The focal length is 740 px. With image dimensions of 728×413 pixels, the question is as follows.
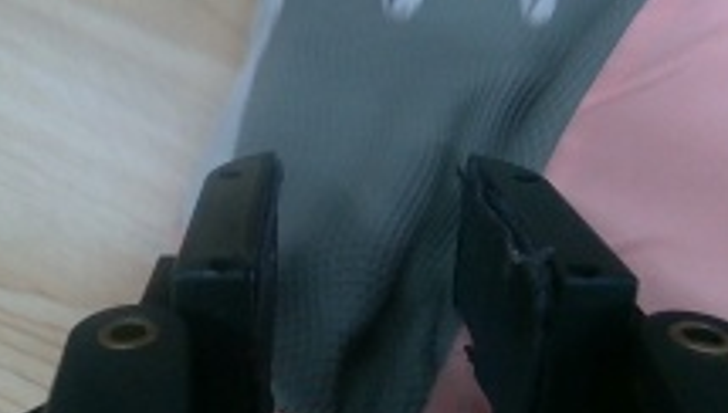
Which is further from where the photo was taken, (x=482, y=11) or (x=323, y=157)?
(x=482, y=11)

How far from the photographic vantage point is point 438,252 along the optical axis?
0.137 m

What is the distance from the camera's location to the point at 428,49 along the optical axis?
16.3cm

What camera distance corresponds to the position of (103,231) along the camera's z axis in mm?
144

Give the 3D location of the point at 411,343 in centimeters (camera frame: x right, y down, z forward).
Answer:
(0.8, 2.3, 12.8)

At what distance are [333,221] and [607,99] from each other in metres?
0.066

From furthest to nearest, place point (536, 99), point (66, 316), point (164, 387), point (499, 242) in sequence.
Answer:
point (536, 99) > point (66, 316) > point (499, 242) > point (164, 387)

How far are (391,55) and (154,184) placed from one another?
58mm

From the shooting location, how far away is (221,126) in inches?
6.11

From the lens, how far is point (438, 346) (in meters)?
0.128

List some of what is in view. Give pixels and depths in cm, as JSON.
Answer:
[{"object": "glove", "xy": [428, 137], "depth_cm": 15.0}]

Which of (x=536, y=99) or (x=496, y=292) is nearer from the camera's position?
(x=496, y=292)

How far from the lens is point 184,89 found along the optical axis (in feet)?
0.518

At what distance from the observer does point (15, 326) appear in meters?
0.135

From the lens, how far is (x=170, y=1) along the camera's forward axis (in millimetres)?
165

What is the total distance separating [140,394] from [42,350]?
0.280ft

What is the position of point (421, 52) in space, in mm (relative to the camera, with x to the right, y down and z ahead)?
(12, -34, 162)

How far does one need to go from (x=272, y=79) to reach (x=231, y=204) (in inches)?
2.85
